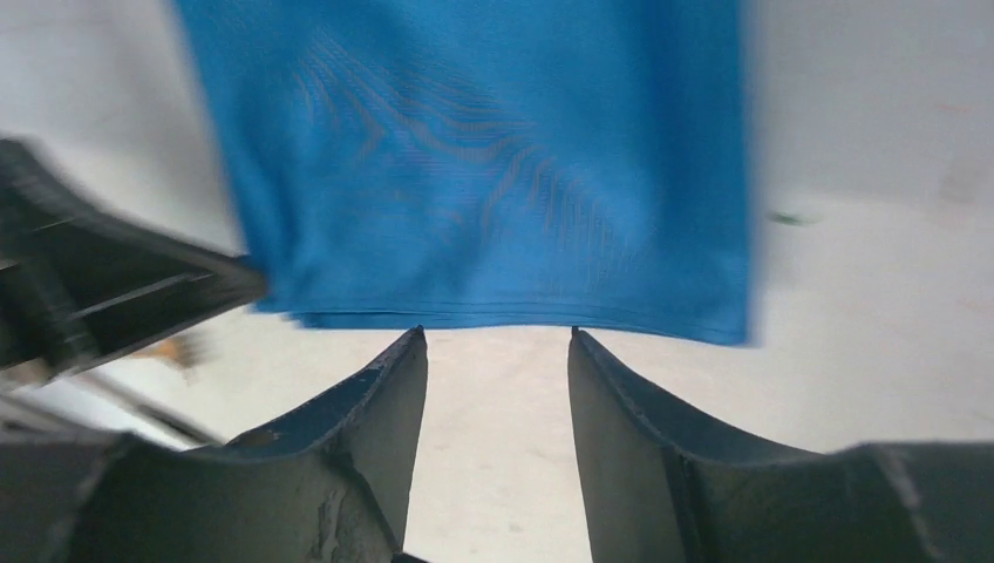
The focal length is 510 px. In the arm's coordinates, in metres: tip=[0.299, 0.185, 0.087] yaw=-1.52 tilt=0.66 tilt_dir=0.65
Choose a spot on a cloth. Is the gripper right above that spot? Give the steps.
Cloth: pixel (484, 147)
Where the gripper would land: (564, 267)
Error right in the image ≈ -0.036 m
Error up in the image ≈ 0.047 m
Image right, in the arm's axes = (cos(yaw), sin(yaw)) = (cos(-1.52), sin(-1.52)) = (0.051, -0.999)
Image up, in the arm's axes = (-sin(yaw), cos(yaw)) = (0.999, 0.051)
Move = error right × image right + error up × image up = -0.036 × (0.051, -0.999) + 0.047 × (0.999, 0.051) = (0.045, 0.038) m
New position = tip + move = (0.299, 0.185) + (0.045, 0.038) = (0.344, 0.223) m
Distance to move = √(0.045² + 0.038²) = 0.059 m
Lined up (within 0.02 m)? 0.059 ≥ 0.02, so no
